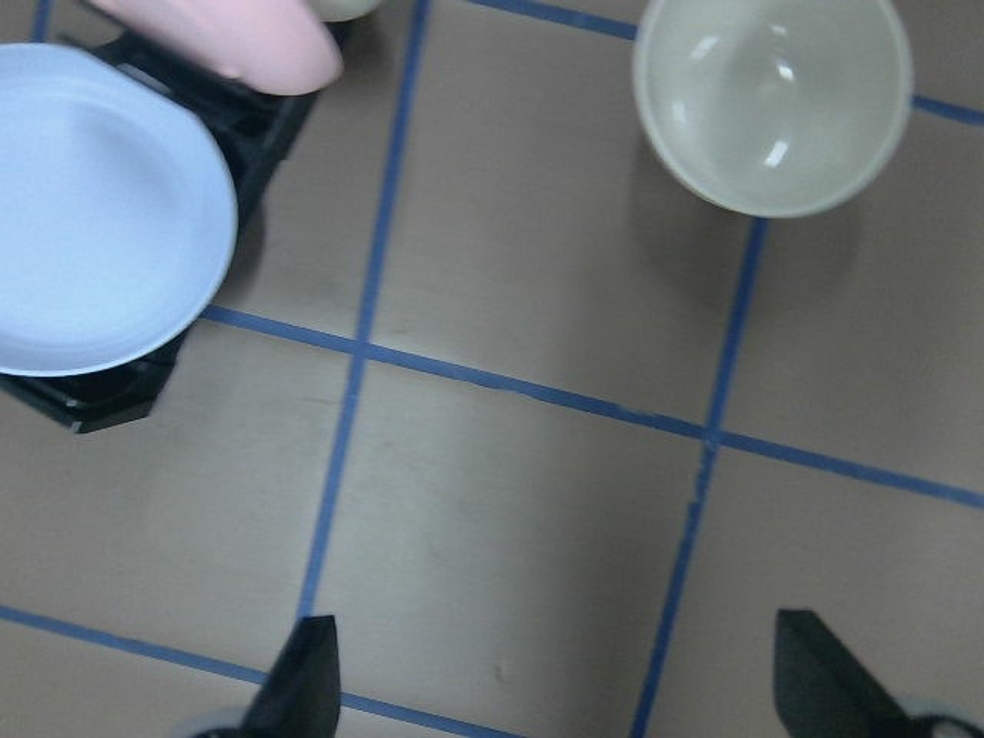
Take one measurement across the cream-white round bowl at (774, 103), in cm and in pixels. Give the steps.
Physical span ~ 15.4 cm
Edge pixels: (638, 108), (910, 108)
Apparent span = 910 - 638 = 272 px
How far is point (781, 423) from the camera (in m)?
0.481
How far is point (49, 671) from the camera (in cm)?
49.4
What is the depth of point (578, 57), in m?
0.461
